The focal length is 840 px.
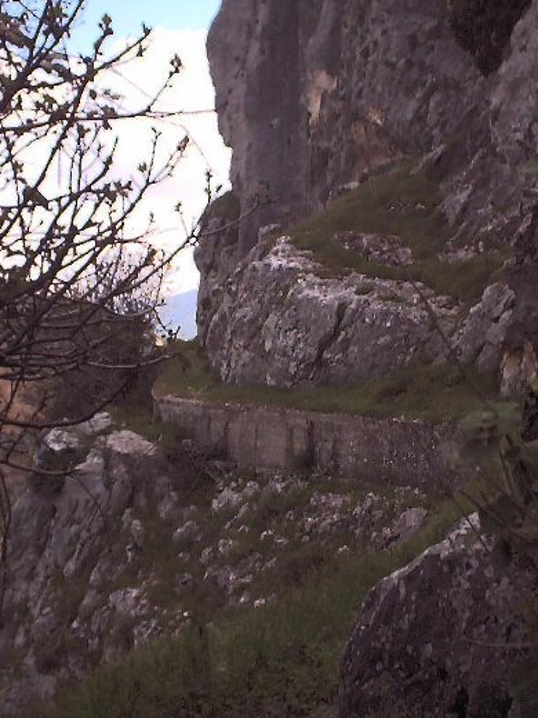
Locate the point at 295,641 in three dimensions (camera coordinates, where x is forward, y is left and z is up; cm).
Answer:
(843, -27, -279)

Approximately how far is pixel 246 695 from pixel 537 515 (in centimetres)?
572

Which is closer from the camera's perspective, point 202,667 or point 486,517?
point 486,517

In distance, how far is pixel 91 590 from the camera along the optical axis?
67.7ft

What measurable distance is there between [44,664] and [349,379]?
929cm

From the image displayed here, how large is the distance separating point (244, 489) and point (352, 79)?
21618mm

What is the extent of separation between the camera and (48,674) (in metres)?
18.2

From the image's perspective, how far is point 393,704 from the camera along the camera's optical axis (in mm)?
5086

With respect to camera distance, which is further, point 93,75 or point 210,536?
point 210,536

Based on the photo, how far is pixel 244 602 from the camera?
50.4 feet

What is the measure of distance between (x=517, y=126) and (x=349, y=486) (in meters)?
12.1

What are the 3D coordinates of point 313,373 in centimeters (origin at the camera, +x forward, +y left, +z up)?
(2116, -113, -36)

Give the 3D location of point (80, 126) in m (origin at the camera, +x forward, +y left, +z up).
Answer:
(4.39, 0.99, 1.22)

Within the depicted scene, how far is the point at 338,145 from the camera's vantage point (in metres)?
36.5

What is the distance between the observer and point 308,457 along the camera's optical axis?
19247mm

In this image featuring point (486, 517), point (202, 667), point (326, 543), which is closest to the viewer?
point (486, 517)

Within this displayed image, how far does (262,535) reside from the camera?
58.3ft

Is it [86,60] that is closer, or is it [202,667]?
[86,60]

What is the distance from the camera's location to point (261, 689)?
7376 mm

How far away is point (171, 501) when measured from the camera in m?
22.0

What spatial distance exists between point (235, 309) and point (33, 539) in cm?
916

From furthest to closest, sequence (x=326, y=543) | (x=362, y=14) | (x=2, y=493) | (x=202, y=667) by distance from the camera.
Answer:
(x=362, y=14), (x=326, y=543), (x=202, y=667), (x=2, y=493)

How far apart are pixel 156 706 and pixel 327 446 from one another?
11193 millimetres
